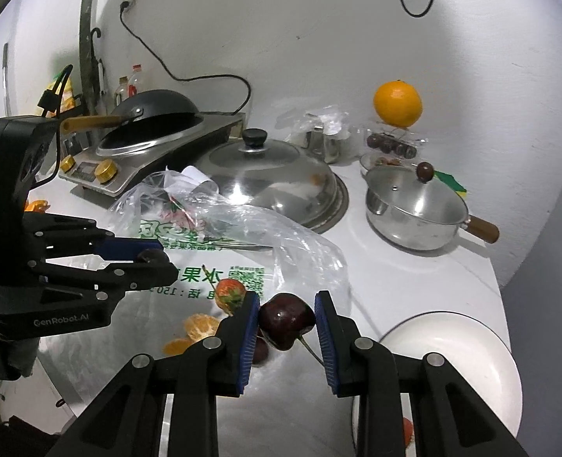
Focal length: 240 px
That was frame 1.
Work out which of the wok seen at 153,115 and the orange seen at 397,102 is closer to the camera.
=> The orange is the nearer one.
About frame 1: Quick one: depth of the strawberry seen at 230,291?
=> Roughly 8.3 inches from the viewpoint.
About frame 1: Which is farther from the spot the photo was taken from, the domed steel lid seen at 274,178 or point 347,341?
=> The domed steel lid seen at 274,178 is the more distant one.
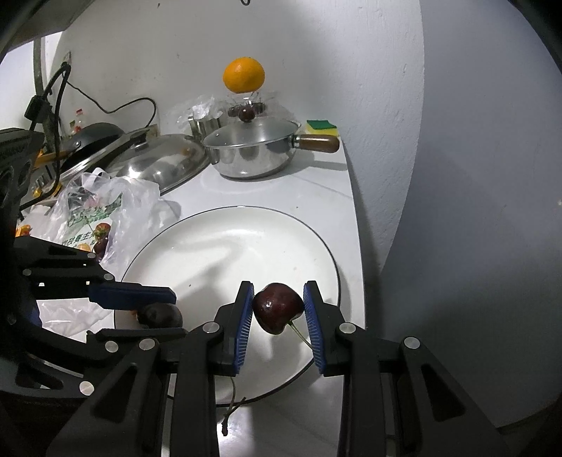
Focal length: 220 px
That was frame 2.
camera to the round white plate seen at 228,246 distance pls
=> That's 8.4 inches.
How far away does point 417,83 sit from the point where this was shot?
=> The depth is 15.4 inches.
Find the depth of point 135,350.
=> 2.3 inches.
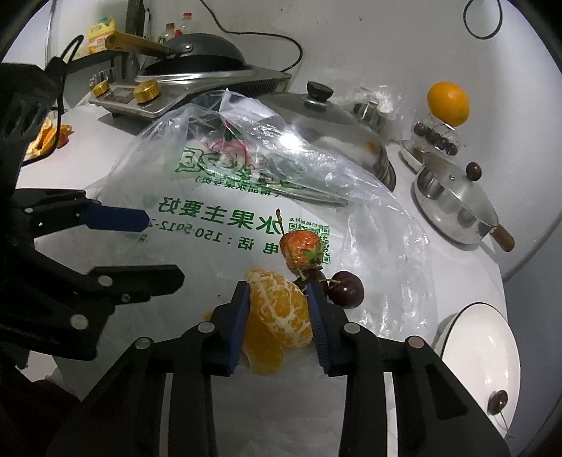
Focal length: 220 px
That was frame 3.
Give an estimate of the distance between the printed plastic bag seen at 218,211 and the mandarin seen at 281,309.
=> My estimate is 5.0 inches.
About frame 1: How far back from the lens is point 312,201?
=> It's 13.7 inches away.
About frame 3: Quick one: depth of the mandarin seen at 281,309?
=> Approximately 4.3 inches.
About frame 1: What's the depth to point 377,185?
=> The depth is 12.7 inches.
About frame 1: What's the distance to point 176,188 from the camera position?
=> 11.3 inches or so.
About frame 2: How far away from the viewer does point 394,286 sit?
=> It's about 18.6 inches away.
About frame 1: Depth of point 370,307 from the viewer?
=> About 9.1 inches from the camera.
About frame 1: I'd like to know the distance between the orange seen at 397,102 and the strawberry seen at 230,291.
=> About 15.4 inches apart.
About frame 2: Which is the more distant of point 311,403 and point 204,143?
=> Point 204,143 lies farther out.
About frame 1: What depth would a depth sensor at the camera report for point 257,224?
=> I'd estimate 9.5 inches.
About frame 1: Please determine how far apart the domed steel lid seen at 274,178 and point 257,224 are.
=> Close to 4.8 inches.
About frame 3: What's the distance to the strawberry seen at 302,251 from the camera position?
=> Looks like 6.1 inches.
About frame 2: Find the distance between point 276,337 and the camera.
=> It's roughly 5.4 inches from the lens.
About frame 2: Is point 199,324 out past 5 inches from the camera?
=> Yes.
